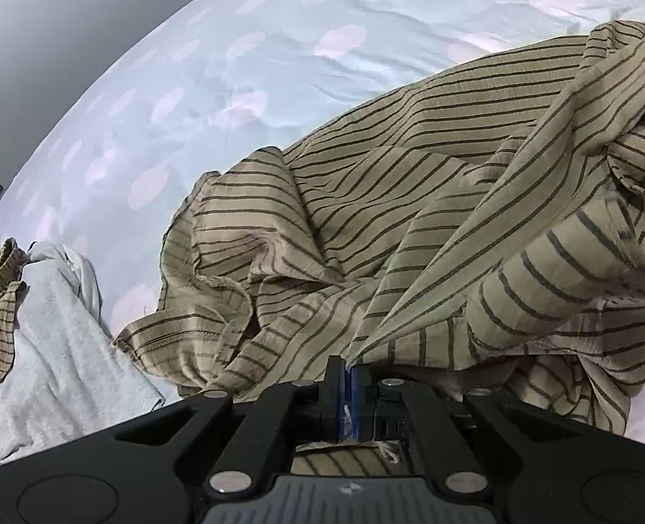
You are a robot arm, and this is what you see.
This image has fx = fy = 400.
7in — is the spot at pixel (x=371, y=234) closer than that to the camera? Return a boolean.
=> false
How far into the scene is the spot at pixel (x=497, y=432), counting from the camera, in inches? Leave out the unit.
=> 2.5
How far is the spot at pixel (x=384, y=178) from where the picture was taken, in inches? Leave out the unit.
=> 10.4
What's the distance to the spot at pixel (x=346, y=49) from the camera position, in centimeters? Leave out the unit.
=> 40.8
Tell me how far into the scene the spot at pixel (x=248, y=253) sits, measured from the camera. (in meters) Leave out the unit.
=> 0.279
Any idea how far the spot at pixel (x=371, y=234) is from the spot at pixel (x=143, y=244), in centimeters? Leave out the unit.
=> 21.8
